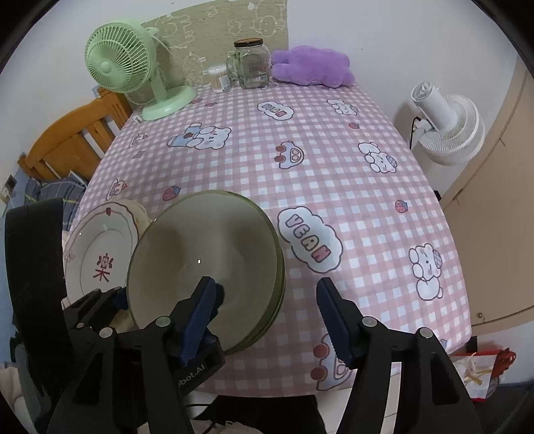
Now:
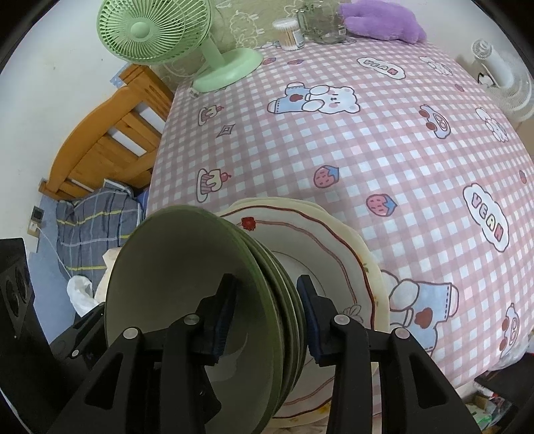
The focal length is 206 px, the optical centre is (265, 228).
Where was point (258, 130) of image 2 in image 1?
[154, 157]
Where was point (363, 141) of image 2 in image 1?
[208, 170]
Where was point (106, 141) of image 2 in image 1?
[78, 138]
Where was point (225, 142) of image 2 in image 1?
[134, 163]
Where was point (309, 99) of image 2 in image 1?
[195, 137]
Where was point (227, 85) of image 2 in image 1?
[160, 117]
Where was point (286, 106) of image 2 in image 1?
[178, 142]
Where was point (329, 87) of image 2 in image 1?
[214, 128]
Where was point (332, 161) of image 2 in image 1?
[179, 183]
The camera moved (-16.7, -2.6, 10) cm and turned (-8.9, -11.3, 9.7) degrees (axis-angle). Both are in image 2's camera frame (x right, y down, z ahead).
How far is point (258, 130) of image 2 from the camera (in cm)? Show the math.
Match in image 1: (154, 157)
Lens distortion: too large to triangulate
Depth: about 26.6 cm
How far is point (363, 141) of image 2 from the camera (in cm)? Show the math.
Match in image 1: (208, 170)
Lens distortion: too large to triangulate
Depth: about 21.0 cm
